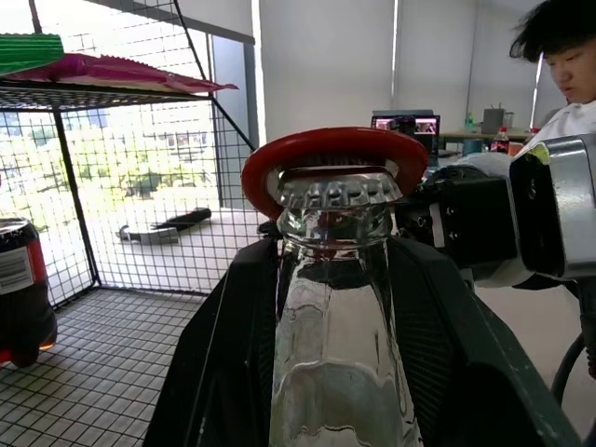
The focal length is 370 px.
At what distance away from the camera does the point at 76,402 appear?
25.1 cm

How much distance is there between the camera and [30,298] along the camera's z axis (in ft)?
0.92

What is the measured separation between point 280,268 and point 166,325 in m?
0.29

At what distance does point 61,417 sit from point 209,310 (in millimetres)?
242

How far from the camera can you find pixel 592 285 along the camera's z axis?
0.430 feet

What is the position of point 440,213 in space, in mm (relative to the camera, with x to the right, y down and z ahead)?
(62, -5, 160)

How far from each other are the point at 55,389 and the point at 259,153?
0.28m

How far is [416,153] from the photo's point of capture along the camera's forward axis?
3.35 inches

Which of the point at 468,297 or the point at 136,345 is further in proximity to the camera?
the point at 136,345

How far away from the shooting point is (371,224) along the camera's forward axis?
0.286 ft

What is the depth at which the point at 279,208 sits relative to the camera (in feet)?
0.32

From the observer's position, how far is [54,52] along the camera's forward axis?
150 mm

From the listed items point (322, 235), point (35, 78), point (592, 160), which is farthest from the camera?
point (35, 78)

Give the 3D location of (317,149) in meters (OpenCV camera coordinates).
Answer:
(0.004, -0.017, 0.081)

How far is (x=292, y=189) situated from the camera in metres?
0.09

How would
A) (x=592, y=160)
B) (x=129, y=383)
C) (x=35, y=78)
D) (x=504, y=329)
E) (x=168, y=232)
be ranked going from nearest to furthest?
(x=504, y=329) → (x=592, y=160) → (x=35, y=78) → (x=129, y=383) → (x=168, y=232)

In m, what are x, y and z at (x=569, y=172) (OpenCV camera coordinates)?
(0.093, -0.018, 0.124)

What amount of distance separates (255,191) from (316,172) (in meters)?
0.02

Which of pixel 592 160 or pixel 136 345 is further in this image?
pixel 136 345

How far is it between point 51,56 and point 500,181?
19.6cm

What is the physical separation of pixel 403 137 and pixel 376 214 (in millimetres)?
19

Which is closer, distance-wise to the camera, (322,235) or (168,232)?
(322,235)

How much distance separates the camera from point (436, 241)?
16.3 cm
